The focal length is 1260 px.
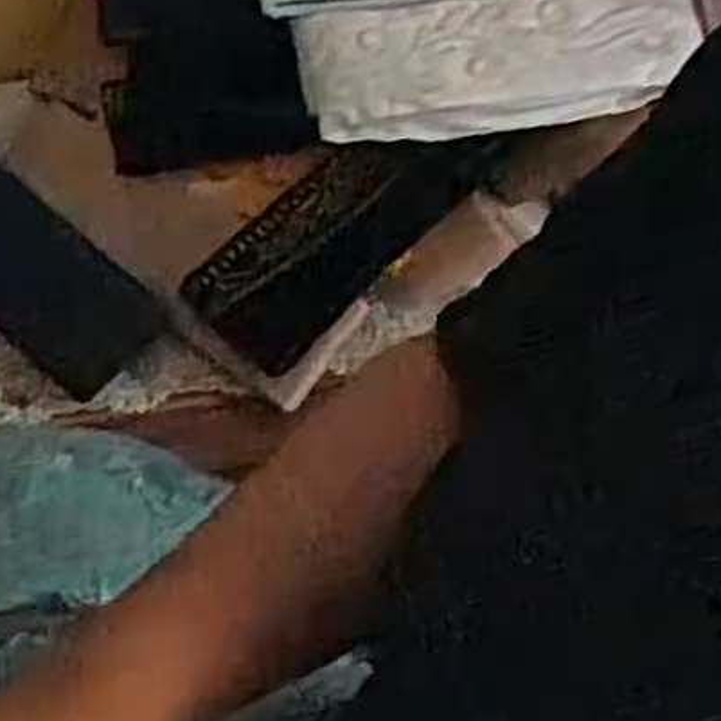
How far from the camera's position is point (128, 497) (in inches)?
25.68

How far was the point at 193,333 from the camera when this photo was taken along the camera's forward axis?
0.815m

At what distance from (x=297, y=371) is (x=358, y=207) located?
4.62 inches

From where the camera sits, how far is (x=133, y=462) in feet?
2.193

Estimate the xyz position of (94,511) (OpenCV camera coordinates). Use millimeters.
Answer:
(-134, 76, 630)

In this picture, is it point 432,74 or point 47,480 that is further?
point 432,74

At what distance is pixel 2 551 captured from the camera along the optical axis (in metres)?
0.595

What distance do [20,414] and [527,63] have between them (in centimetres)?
40.4

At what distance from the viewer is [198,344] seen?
818mm

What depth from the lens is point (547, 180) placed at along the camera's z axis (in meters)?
0.865

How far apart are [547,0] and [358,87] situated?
0.157 metres

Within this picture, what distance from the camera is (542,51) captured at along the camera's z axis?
2.760ft

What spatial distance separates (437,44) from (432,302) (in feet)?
0.566

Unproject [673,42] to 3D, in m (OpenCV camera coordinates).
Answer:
(0.209, -0.213, 0.854)

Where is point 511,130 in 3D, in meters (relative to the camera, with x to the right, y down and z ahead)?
(0.101, -0.154, 0.849)

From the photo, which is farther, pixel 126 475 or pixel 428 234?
pixel 428 234

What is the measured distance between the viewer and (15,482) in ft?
2.058

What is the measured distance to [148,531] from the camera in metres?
0.644

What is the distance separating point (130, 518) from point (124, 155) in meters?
0.422

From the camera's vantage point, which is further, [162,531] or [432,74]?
[432,74]

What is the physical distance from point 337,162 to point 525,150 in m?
0.127
